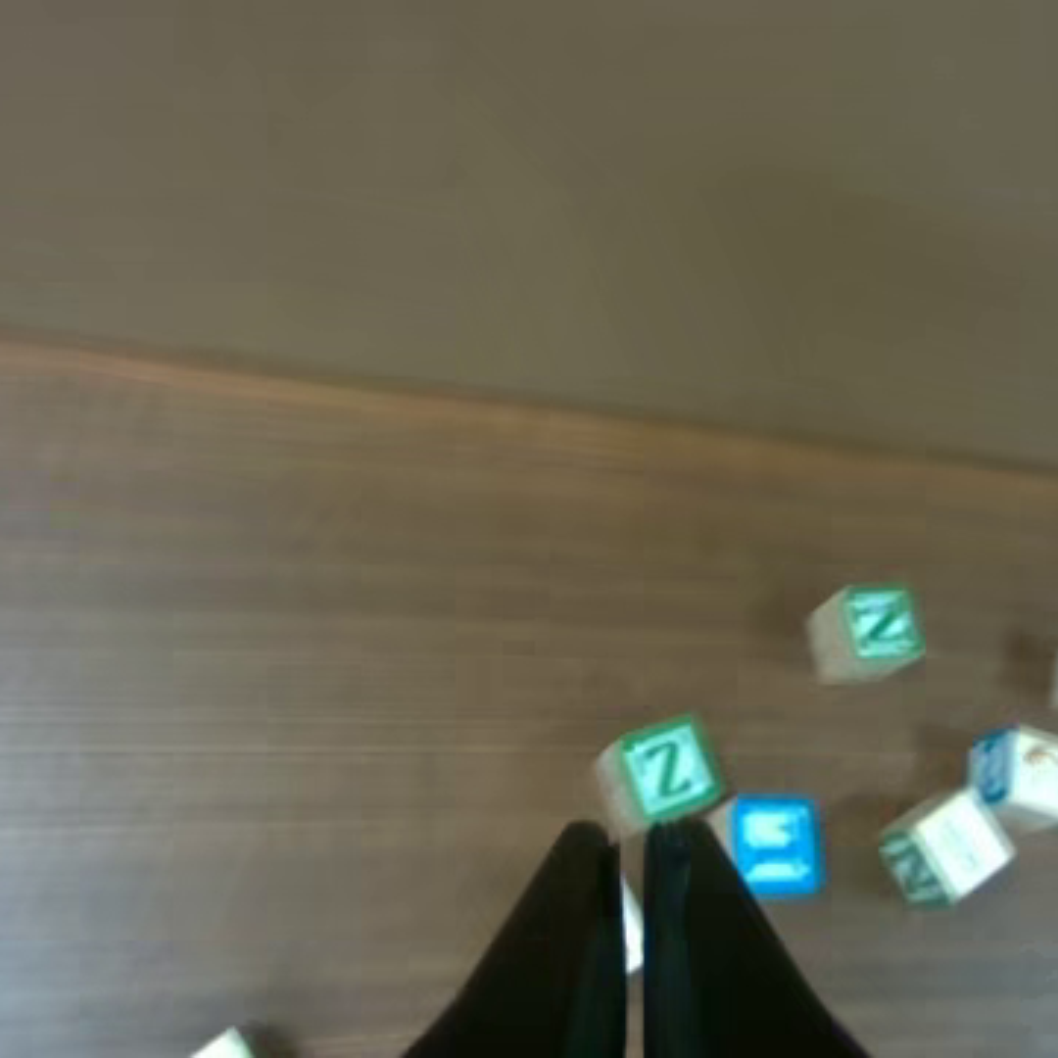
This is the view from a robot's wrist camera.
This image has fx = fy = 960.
Operator: If the image were rotated by four quarter turns, would the cream cube at (1027, 762) sit on the right or left?
A. right B. left
Robot: A
Operator: Suppose the photo fades out column by column, beginning on the right. Is the cream cube at (1027, 762) gone before the middle of the picture?
A. yes B. no
Robot: A
